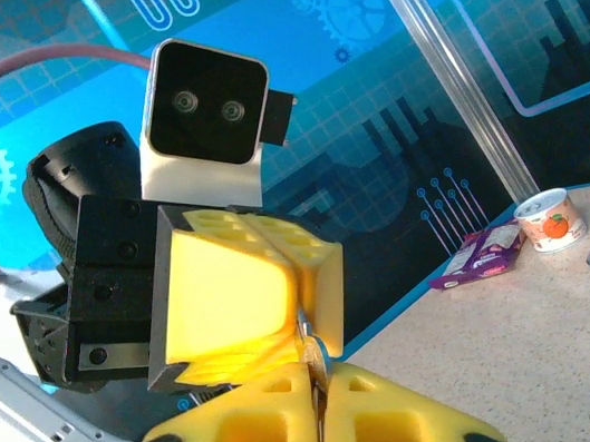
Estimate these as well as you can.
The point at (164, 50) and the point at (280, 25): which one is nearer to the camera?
The point at (164, 50).
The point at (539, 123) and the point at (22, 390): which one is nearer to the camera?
The point at (22, 390).
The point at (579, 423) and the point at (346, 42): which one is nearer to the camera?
The point at (579, 423).
